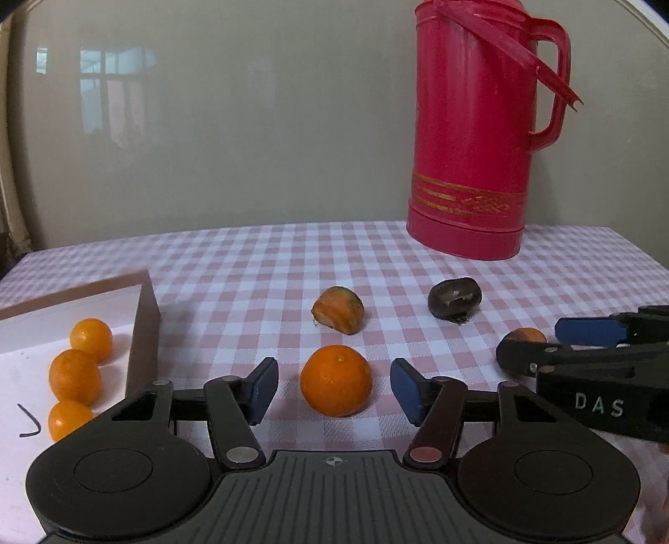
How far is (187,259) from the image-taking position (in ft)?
1.066

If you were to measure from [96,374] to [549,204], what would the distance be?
0.629 meters

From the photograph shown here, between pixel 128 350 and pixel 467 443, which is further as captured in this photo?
pixel 128 350

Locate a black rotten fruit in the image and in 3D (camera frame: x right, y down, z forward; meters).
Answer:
[454,298], at (0.086, 0.007, 0.215)

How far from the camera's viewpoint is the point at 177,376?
0.181 meters

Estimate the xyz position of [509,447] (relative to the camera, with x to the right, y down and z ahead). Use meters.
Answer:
(0.041, 0.037, 0.057)

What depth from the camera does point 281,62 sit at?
0.325 m

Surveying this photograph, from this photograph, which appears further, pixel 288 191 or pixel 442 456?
pixel 288 191

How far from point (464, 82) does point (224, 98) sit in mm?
301

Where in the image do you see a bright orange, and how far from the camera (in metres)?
(337,386), 0.148 metres

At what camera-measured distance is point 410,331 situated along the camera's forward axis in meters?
0.221

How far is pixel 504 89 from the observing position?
8.74 inches

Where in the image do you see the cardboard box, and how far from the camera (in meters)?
(142, 318), 0.176 meters

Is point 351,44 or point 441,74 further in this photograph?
point 351,44

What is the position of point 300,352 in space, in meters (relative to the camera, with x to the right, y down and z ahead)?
(-0.023, 0.042, 0.204)

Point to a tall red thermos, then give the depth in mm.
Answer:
[477, 138], 261 mm

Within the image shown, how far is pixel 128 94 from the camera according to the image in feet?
1.044

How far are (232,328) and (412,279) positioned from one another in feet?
0.540

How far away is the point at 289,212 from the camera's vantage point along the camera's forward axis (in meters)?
0.436

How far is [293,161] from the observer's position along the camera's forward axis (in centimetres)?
39.9

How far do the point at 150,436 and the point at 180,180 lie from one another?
0.431 metres
